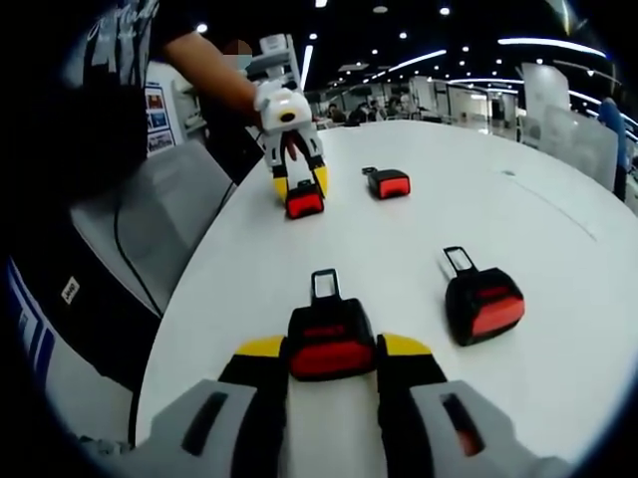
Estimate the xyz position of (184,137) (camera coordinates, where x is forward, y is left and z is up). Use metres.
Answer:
(1.804, 1.645, 1.234)

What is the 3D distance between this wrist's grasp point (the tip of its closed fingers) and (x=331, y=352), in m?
0.03

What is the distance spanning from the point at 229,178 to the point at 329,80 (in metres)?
6.36

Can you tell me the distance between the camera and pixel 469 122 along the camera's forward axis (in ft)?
13.33

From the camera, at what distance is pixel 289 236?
0.823ft

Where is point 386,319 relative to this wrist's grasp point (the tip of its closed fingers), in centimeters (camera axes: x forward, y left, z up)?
(1.1, -3.8, 0.9)

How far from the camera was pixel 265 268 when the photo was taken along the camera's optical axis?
0.688ft

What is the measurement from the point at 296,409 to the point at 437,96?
674.0 cm

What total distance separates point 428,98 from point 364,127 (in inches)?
210.42

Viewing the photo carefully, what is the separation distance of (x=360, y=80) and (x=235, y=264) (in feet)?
22.04

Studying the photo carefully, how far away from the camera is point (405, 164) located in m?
0.41

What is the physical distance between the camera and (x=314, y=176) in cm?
31.3

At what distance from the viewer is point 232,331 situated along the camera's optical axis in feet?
0.49

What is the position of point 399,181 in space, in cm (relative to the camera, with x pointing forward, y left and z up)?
(26.1, -9.7, 8.3)

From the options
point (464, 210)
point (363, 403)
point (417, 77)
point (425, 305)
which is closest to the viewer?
point (363, 403)

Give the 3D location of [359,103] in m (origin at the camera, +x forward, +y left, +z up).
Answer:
(5.075, -0.944, 4.098)

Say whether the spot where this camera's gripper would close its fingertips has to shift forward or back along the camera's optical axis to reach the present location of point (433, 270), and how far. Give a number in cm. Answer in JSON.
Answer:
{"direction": "forward", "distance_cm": 3.8}

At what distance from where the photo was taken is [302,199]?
0.891 ft

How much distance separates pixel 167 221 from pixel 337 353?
32.5 cm

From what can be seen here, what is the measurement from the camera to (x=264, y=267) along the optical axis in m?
0.21

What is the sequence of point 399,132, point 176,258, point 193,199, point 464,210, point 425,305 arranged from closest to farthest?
point 425,305
point 464,210
point 176,258
point 193,199
point 399,132

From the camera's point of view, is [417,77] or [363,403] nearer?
[363,403]

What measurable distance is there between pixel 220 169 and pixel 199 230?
236mm

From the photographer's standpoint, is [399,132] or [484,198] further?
[399,132]

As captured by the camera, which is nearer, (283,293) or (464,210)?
(283,293)

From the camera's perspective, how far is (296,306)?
0.16m

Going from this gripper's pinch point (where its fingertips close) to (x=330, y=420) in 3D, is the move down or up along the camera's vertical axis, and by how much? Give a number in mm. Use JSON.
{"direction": "down", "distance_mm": 36}
